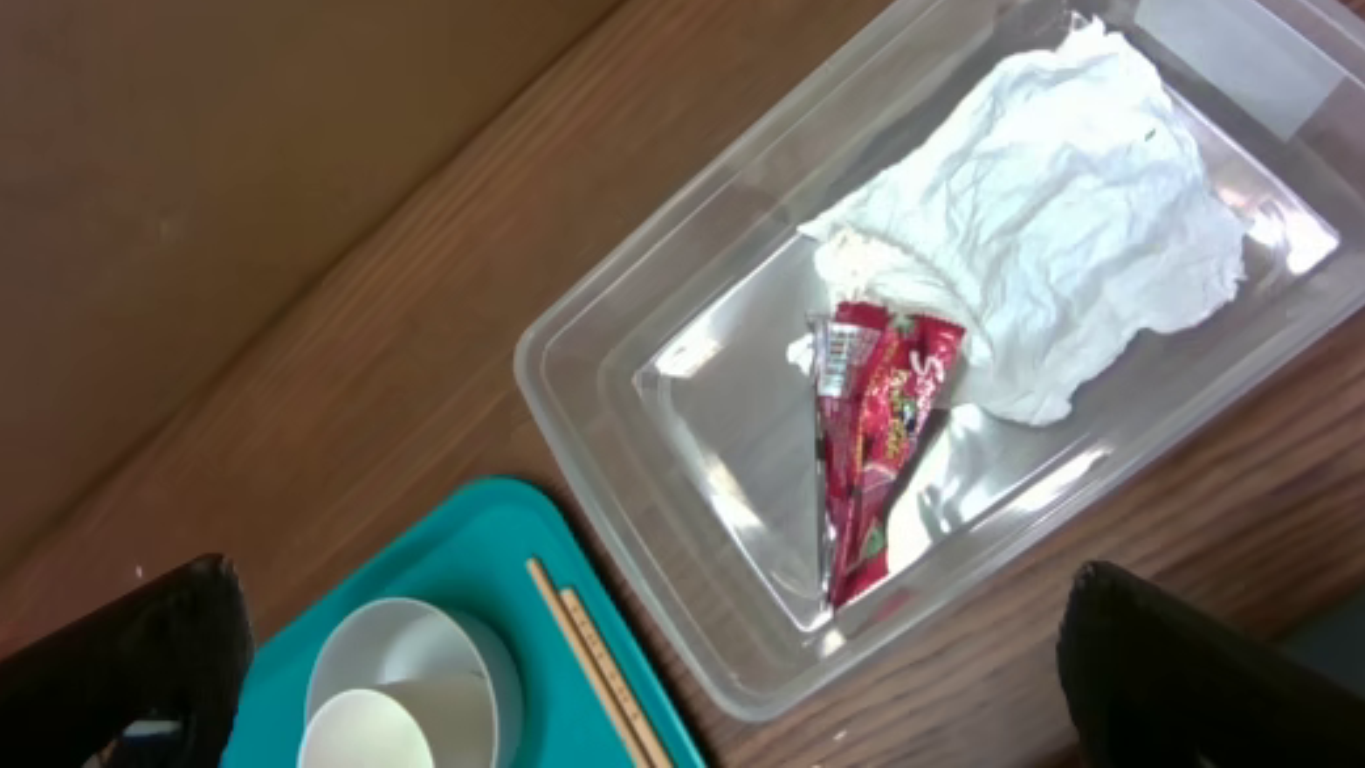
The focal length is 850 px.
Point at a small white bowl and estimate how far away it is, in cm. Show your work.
Pixel: (415, 648)
Endpoints: (322, 650), (522, 712)
Span in the image = sqrt((522 - 322)^2 + (712 - 650)^2) = 209 px
Actual span: about 11.5 cm
Distance = focal length * actual span / span in the image = 850 * 11.5 / 209 = 46.8 cm
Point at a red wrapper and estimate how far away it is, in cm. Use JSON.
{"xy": [886, 352], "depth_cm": 36.5}
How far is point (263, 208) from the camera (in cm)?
49.6
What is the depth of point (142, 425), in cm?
59.6
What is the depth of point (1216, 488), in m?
0.354
